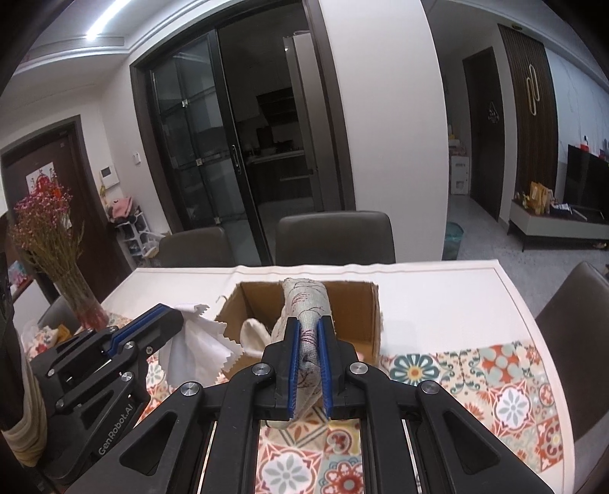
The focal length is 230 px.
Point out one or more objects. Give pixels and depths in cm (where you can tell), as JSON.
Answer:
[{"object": "white cloth", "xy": [194, 346], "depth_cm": 15.1}, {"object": "patterned tablecloth", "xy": [495, 384]}]

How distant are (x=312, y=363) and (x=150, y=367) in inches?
21.21

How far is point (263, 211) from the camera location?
330.4 cm

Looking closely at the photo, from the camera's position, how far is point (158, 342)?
0.397ft

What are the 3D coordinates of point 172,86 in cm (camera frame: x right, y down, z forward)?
(-103.9, -134.3, 119.0)

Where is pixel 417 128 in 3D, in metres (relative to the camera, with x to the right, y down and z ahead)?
(0.601, -0.737, 1.038)

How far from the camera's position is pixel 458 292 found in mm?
475

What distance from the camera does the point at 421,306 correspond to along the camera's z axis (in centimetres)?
47.2

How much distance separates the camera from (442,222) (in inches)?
51.23

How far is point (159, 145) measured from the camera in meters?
1.48

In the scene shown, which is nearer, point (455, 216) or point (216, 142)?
point (216, 142)

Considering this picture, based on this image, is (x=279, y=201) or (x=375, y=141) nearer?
(x=375, y=141)

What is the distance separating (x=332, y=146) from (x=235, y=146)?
647mm

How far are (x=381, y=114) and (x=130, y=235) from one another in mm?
2193

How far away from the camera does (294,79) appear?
47.80 inches

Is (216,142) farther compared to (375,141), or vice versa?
(216,142)

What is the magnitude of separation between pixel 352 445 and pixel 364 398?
299 mm

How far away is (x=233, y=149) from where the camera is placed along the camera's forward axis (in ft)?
4.63
